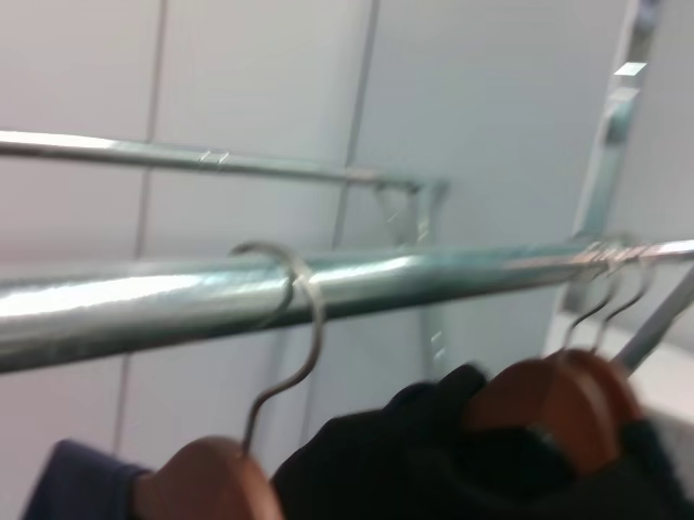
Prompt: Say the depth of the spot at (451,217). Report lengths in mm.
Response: The spot at (451,217) is at a depth of 1043 millimetres.

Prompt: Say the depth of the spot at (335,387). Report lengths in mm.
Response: The spot at (335,387) is at a depth of 1241 millimetres.

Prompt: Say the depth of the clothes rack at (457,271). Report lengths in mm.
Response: The clothes rack at (457,271) is at a depth of 302 millimetres.

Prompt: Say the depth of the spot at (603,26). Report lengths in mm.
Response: The spot at (603,26) is at a depth of 871 millimetres.

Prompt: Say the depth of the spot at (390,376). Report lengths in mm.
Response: The spot at (390,376) is at a depth of 1154 millimetres.

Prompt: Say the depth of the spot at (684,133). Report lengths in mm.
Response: The spot at (684,133) is at a depth of 1903 millimetres.

